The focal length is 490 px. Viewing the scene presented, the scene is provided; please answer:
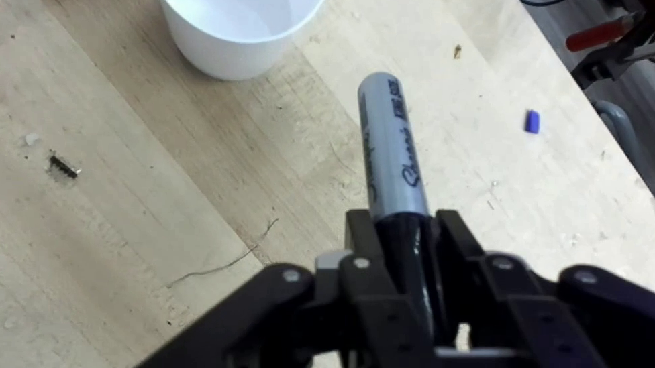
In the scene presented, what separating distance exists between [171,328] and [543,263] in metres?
0.227

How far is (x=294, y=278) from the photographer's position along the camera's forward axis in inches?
4.64

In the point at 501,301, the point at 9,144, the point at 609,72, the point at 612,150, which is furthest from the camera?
the point at 609,72

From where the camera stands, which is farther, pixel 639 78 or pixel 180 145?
pixel 639 78

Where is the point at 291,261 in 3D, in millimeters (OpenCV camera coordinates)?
(-20, 44, 275)

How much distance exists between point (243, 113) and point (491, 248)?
0.170m

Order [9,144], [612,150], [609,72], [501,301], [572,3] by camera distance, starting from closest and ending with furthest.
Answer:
[501,301] → [9,144] → [612,150] → [609,72] → [572,3]

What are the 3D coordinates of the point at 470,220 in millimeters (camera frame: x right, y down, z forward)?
(87, 23, 302)

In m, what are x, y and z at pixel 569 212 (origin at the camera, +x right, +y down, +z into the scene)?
(0.155, 0.018, 0.319)

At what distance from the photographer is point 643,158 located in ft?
4.949

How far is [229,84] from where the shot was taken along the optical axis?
27.0cm

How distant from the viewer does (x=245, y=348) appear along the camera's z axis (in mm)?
96

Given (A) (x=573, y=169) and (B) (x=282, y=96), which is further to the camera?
(A) (x=573, y=169)

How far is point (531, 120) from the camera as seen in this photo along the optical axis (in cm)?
31.2

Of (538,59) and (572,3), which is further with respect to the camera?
(572,3)

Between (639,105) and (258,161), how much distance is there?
5.231ft

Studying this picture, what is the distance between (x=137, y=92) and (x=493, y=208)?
0.218 m

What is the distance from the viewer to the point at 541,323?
0.097 m

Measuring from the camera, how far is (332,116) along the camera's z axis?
28.3 cm

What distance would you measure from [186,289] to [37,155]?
0.101 metres

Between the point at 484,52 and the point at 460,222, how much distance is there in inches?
7.36

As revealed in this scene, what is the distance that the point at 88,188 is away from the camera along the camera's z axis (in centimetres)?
25.1

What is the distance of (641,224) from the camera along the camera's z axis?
33.3 centimetres
